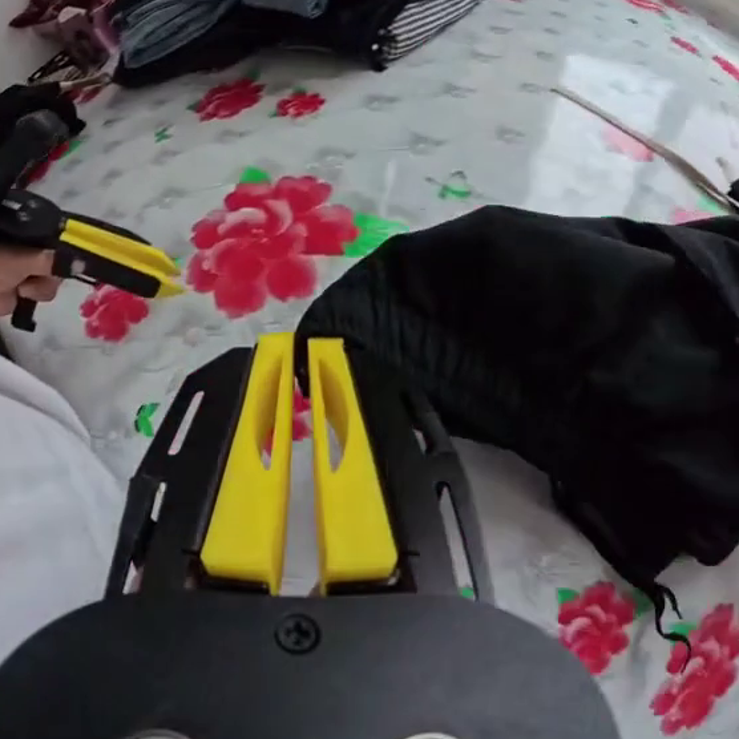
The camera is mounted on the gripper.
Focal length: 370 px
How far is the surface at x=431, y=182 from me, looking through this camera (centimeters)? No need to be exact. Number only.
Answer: 43
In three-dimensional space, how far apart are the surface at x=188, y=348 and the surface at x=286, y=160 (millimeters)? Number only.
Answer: 307
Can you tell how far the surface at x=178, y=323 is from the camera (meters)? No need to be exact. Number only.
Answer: 0.40
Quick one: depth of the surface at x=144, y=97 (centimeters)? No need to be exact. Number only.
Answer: 63
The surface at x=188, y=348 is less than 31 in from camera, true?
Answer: Yes
